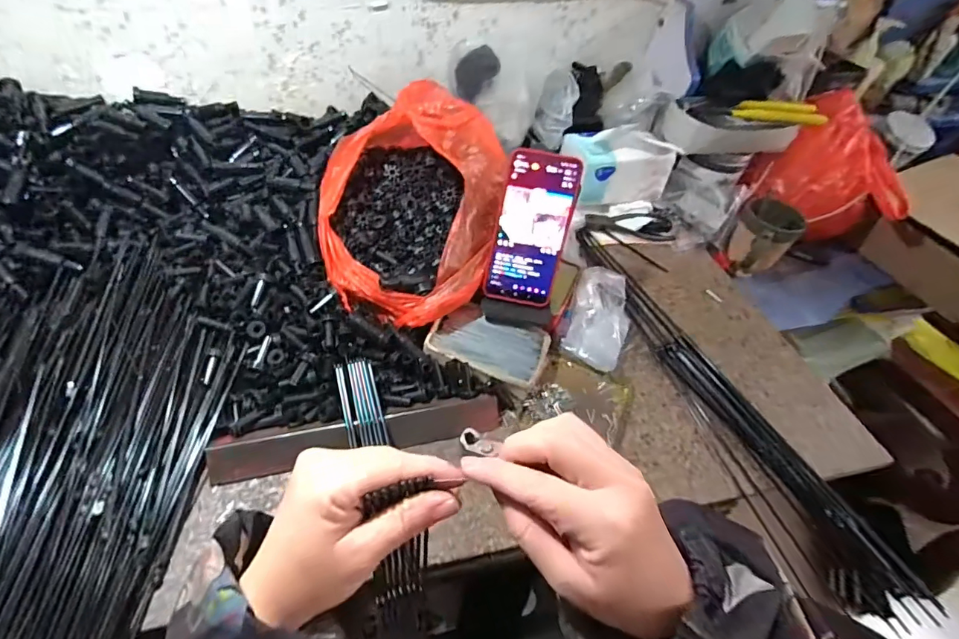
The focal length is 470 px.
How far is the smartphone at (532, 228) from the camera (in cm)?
51.8
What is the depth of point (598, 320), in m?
0.545
